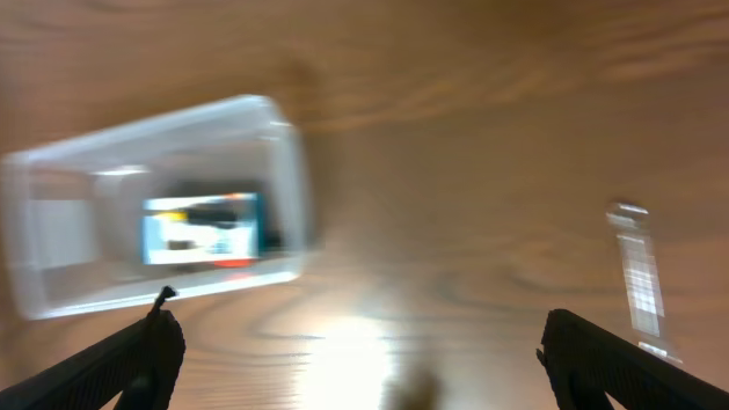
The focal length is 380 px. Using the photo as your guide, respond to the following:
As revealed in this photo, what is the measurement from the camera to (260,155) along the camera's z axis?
46.4cm

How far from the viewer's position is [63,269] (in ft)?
1.453

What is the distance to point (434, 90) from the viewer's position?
1.422 feet

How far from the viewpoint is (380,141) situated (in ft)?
1.453

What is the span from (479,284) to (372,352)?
14.8cm

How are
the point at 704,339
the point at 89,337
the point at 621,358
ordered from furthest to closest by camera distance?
the point at 89,337 > the point at 704,339 > the point at 621,358

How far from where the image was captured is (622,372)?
0.228 feet

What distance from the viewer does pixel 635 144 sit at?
1.314ft

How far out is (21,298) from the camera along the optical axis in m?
0.520

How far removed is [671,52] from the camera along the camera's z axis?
0.396m

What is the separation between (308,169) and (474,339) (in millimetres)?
275

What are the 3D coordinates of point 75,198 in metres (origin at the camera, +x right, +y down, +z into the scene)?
(-0.397, -0.009, 0.507)

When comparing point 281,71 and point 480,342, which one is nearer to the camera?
point 480,342

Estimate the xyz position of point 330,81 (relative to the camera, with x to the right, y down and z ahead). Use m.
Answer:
(-0.041, -0.149, 0.452)

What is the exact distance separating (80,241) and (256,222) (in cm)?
23.7

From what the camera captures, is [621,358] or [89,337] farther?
[89,337]

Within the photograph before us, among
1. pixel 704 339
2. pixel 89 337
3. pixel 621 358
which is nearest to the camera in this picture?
pixel 621 358

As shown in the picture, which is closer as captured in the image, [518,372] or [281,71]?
[518,372]

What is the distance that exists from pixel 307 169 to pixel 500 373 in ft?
1.055

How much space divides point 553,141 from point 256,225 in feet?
1.142

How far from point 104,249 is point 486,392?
51.6cm

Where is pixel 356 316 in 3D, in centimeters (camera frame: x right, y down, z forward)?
(-1.0, 13.3, 44.7)

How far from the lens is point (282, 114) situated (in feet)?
1.514
